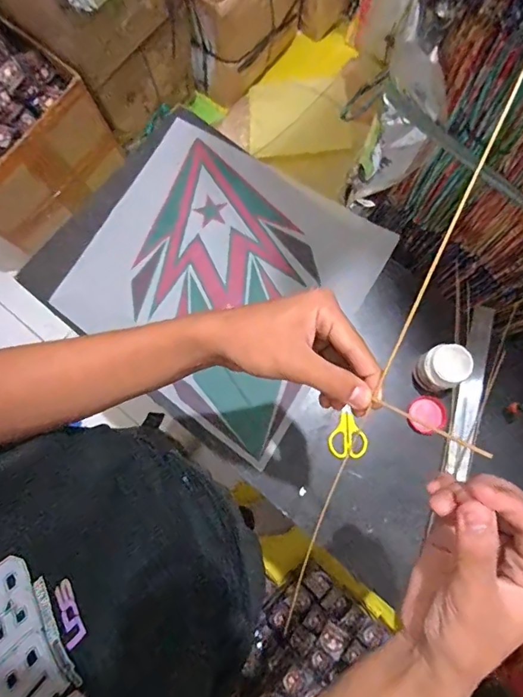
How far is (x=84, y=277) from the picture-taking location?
721 mm

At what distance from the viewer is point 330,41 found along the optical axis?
64.77 inches

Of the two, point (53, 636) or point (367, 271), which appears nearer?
point (53, 636)

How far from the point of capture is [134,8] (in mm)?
1129

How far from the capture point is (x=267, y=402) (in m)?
0.67

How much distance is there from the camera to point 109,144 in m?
1.27

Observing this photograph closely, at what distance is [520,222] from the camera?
620mm

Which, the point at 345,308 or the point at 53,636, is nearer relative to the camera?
the point at 53,636

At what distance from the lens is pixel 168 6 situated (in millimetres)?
1141

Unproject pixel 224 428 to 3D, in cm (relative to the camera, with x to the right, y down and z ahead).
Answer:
(-5.3, 11.6, 65.9)

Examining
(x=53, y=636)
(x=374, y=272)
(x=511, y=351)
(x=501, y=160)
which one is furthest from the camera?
(x=511, y=351)

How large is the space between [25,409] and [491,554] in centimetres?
33.7

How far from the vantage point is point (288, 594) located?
1212 mm

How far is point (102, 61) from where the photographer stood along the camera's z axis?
4.021 ft

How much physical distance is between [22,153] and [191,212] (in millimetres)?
673

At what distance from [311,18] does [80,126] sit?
92.2cm

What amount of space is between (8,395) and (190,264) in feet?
1.34

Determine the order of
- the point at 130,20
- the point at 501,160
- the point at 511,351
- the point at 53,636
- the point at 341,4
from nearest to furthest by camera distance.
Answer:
the point at 53,636 → the point at 501,160 → the point at 511,351 → the point at 130,20 → the point at 341,4

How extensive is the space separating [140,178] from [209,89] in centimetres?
109.4

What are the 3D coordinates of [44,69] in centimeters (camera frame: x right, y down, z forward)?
(-56.8, -72.9, 118.9)

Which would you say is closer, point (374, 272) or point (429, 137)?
point (429, 137)

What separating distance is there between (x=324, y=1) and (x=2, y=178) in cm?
119.7

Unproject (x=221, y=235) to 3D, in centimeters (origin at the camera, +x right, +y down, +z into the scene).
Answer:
(-6.4, -18.1, 72.7)
